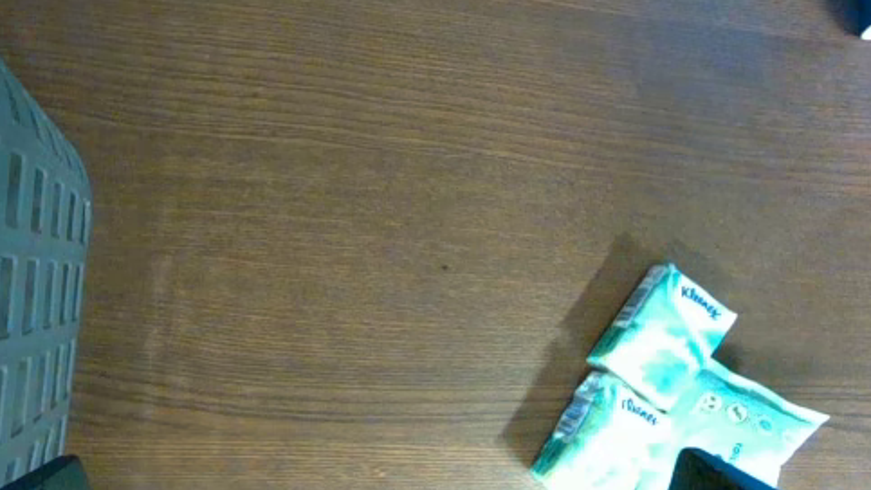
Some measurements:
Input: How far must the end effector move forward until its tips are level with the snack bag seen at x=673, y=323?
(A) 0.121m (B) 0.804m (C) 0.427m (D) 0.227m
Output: (D) 0.227m
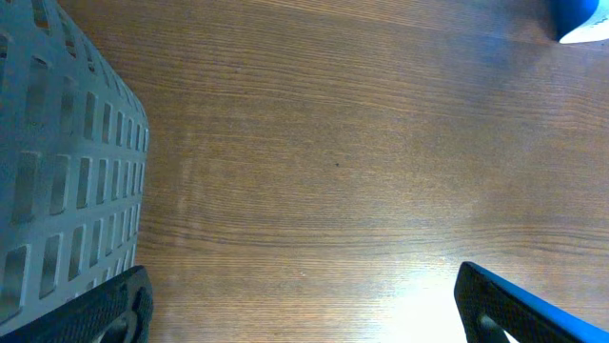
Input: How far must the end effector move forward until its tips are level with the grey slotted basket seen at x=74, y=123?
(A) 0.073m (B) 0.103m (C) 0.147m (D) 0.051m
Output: (A) 0.073m
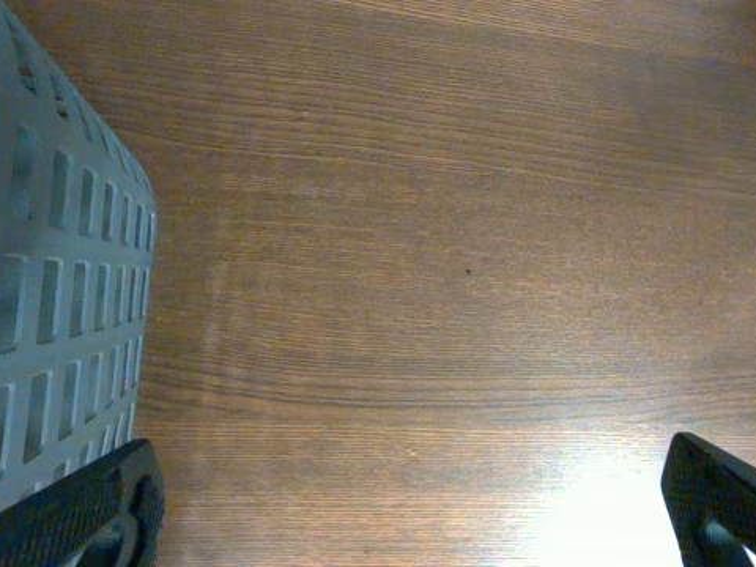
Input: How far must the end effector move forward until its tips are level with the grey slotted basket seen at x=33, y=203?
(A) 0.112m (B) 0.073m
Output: (B) 0.073m
